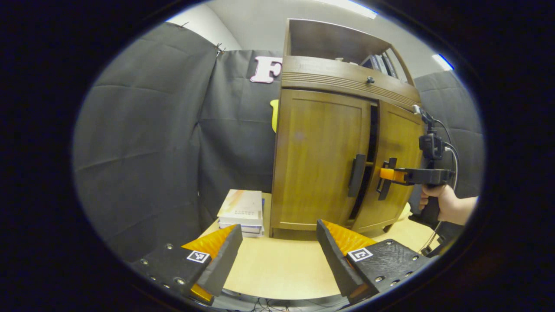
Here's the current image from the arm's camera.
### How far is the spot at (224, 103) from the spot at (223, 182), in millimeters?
The distance is about 692 mm.

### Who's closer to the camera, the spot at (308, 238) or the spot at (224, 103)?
Pretty sure it's the spot at (308, 238).

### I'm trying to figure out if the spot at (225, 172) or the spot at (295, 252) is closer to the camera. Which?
Going with the spot at (295, 252).

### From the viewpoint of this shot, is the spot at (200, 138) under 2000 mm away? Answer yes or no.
Yes.

